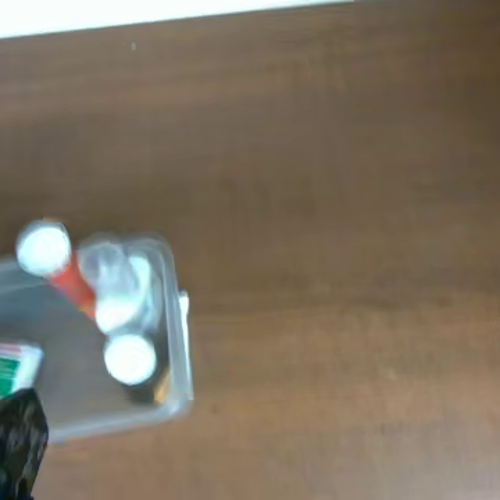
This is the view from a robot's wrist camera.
Can I get the width of the white cap at pixel <131, 356> in inches?

1.3

Say the depth of the white cap at pixel <131, 356>. Use inches.

11.4

